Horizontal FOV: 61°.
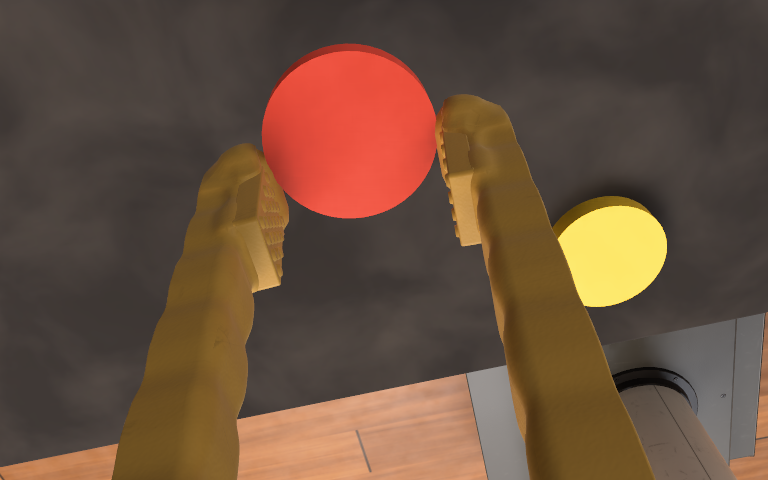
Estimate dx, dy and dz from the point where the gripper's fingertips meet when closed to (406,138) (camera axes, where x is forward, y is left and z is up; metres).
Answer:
(-0.007, -0.012, 0.007)

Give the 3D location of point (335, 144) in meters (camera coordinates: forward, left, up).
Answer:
(0.164, 0.012, 0.024)

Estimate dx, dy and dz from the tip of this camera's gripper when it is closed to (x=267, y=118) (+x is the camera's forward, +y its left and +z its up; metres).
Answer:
(-0.012, 0.022, 0.011)

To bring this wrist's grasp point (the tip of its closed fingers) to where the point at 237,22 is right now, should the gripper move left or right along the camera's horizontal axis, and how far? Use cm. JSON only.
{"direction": "left", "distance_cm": 3.9}

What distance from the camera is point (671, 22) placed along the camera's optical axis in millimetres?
210

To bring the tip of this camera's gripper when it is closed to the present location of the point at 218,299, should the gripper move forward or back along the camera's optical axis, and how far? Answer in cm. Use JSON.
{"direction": "back", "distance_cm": 5.5}

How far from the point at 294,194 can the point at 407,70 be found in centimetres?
4.3

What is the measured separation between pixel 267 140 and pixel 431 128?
4.1 centimetres

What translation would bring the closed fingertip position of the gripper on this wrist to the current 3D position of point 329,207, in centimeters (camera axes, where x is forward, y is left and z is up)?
(0.0, 0.8, -1.0)

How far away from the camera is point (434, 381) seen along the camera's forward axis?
1310mm

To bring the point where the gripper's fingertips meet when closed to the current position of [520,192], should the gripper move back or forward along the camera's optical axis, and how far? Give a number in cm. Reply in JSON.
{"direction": "back", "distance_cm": 4.8}

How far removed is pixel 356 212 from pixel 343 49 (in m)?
0.042

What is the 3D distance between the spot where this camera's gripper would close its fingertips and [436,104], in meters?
0.060

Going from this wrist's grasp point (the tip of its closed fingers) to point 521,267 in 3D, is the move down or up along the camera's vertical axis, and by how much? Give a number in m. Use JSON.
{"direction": "down", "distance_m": 0.023}

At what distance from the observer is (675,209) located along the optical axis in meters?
0.244

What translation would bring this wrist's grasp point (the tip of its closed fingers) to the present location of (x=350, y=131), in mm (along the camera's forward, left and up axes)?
(-9, 2, 8)

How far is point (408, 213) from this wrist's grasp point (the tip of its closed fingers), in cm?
7.0

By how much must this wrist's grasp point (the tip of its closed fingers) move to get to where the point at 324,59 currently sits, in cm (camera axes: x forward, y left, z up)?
(-1.8, 0.8, 2.4)

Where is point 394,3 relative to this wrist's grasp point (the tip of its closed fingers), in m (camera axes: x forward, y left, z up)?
(0.031, -0.010, 0.055)

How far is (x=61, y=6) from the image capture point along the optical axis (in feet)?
0.653
